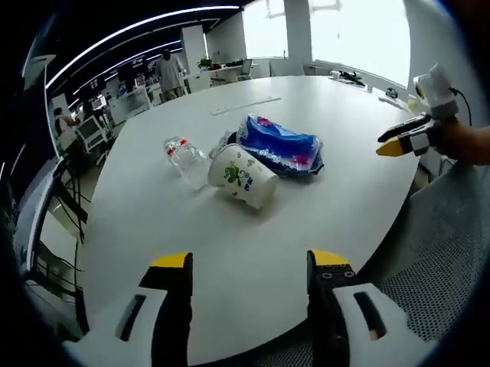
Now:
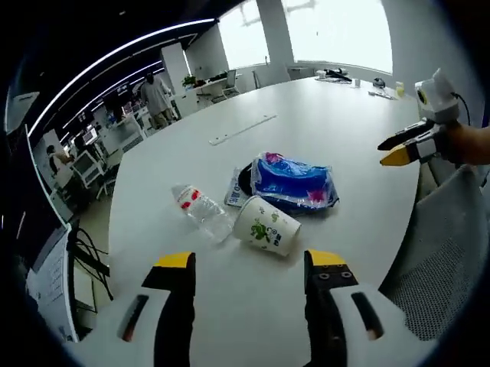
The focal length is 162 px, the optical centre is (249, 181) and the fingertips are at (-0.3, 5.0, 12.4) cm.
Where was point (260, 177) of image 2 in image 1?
[246, 133]
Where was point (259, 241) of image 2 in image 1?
[230, 185]
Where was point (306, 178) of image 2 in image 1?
[292, 140]
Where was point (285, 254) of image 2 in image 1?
[259, 206]
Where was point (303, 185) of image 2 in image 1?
[288, 147]
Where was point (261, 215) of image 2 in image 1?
[237, 158]
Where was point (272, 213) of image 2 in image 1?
[248, 159]
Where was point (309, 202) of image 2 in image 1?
[292, 164]
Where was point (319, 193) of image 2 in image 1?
[304, 158]
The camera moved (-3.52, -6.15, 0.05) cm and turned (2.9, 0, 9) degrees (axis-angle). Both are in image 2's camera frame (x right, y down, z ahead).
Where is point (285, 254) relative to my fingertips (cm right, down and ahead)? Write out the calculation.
In image 1: (259, 206)
Lens distortion: too large to triangulate
Depth ≈ 20.3 cm
Right of the camera ≈ 5.0 cm
Down from the camera ≈ 10.0 cm
From the fingertips = (right, down, depth) − fingertips = (5.0, 10.0, 20.3) − (-0.3, 5.0, 12.4) = (5.3, 5.0, 7.9) cm
Is that point where the fingertips would close? no
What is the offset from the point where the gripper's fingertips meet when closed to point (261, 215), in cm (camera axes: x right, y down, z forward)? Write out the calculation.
In image 1: (237, 158)
Lens distortion: small
Without the rotation = (237, 158) rotated by (-2.9, 0, -9) degrees = (234, 168)
Parallax in y = 168 − 215 = -47 px
Pixels from centre = 168 − 181 = -13 px
Depth = (focal length × move down − pixels from centre × move ahead) / parallax = (162 × (-6.15) − (-13) × 0.05) / (-47) = (-996.3 − (-0.65)) / (-47) = -995.65 / (-47) = 21.2 cm
Right of the camera = (x − centre x) × depth / focal length = (261 − 249) × 21.2 / 162 = 1.6 cm
Down from the camera = (y − centre y) × depth / focal length = (215 − 181) × 21.2 / 162 = 4.4 cm
From the fingertips = (right, down, depth) − fingertips = (1.6, 4.4, 21.2) − (-0.3, 5.0, 12.4) = (1.9, -0.6, 8.8) cm
Is that point where the fingertips would close? no
